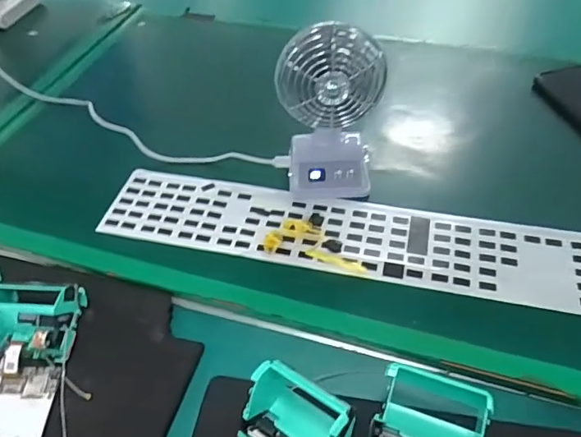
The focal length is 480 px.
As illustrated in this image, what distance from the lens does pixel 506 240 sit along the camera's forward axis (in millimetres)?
441

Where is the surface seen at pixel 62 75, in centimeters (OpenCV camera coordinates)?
(-30.7, -19.3, 64.7)

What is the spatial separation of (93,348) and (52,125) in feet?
1.143

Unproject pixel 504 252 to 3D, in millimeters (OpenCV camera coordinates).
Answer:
(193, 31, 433)

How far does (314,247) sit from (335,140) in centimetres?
11.8

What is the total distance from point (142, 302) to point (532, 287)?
34.0 cm

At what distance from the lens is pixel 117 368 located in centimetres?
38.8

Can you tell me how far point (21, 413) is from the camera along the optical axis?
1.186 feet

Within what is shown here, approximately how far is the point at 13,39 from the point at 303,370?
72.2 centimetres

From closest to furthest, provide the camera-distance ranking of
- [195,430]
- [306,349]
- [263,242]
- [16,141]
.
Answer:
[195,430] < [306,349] < [263,242] < [16,141]

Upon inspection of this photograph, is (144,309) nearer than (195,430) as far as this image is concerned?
No

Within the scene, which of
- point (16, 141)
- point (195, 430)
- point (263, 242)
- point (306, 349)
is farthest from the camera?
point (16, 141)

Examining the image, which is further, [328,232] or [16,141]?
[16,141]

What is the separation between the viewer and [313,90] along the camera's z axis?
39.6cm

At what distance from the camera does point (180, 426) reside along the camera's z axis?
0.358 meters

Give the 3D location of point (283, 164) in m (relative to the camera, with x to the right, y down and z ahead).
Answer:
(-0.007, -0.055, 0.490)

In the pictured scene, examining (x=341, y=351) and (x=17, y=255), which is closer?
(x=341, y=351)

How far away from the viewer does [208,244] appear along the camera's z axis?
1.494 ft

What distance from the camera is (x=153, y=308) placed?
42.6cm

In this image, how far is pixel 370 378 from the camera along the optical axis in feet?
1.219

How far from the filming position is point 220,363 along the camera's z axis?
15.28 inches

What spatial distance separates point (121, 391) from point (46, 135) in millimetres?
384

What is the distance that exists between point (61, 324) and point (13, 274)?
0.096 meters
